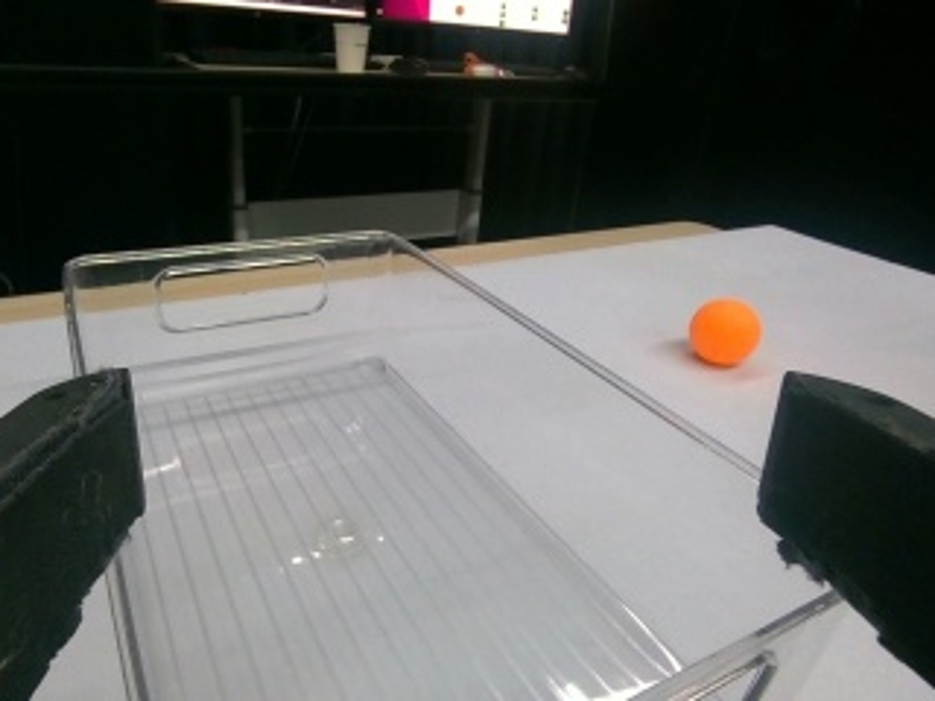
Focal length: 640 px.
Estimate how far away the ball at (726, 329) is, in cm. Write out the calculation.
Physical size ~ 4.3 cm
Endpoints: (726, 299), (726, 369)
Size in the image = 369 - 299 = 70 px
Depth = focal length * physical size / size in the image = 640 * 4.3 / 70 = 39.3 cm
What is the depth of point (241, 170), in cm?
162.8
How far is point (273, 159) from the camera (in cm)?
180.9
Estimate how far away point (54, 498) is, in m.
0.066
